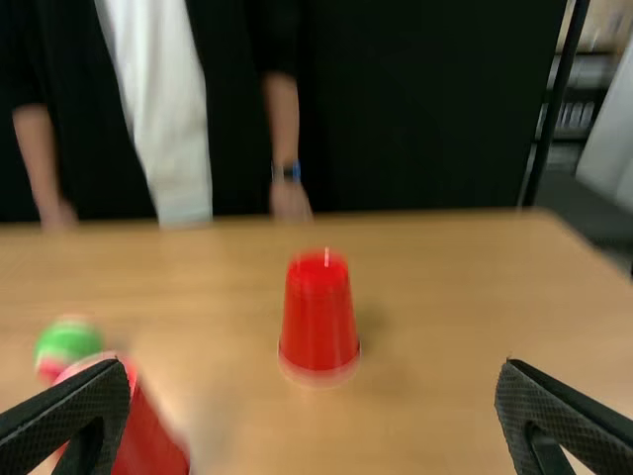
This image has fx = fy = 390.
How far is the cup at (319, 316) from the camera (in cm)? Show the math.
True size ≈ 13.8 cm
Edges: (319, 251), (319, 380)
Size in pixels = 380 - 251 = 129 px
Depth = focal length · true size / size in pixels = 390 · 13.8 / 129 = 41.7 cm
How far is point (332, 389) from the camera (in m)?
0.399
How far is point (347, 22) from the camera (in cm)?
79.5
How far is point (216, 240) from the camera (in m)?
0.664
